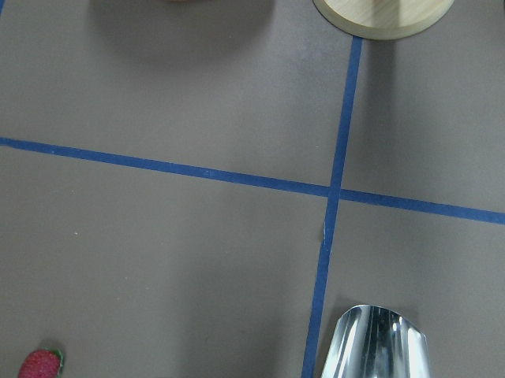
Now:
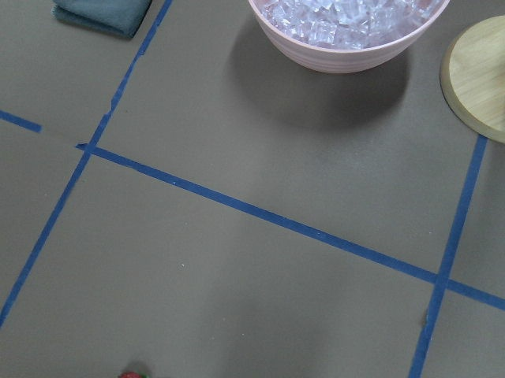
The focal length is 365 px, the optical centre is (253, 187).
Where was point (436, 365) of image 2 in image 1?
[340, 275]
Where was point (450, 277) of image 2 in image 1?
[342, 187]
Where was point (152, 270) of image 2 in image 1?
[47, 245]
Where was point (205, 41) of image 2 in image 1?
out of view
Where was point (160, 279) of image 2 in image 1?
[56, 252]
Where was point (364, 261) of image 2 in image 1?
[257, 190]
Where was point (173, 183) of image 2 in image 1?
[52, 151]
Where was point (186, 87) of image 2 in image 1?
[48, 48]
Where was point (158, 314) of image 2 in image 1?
[61, 287]
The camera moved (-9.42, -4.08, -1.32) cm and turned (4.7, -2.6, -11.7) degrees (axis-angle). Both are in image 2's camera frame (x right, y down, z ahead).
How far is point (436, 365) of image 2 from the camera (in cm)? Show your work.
In image 1: (340, 275)
Lens distortion: small
Without the rotation = (340, 275) rotated by (-4.7, 2.6, 11.7) degrees = (336, 327)
Disparity in x = 336 - 436 = -100 px
Pixels from centre = 336 - 253 = 83 px
Depth = (focal length * move right - pixels from centre * move ahead) / disparity = (365 * (-9.42) - 83 * (-1.32)) / (-100) = (-3438.3 - (-109.56)) / (-100) = -3328.74 / (-100) = 33.3 cm
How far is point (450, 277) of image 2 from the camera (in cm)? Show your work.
In image 1: (342, 187)
Lens distortion: small
Without the rotation = (342, 187) rotated by (-4.7, 2.6, 11.7) degrees = (355, 237)
Disparity in x = 355 - 450 = -95 px
Pixels from centre = 355 - 253 = 102 px
Depth = (focal length * move right - pixels from centre * move ahead) / disparity = (365 * (-9.42) - 102 * (-1.32)) / (-95) = (-3438.3 - (-134.64)) / (-95) = -3303.66 / (-95) = 34.8 cm
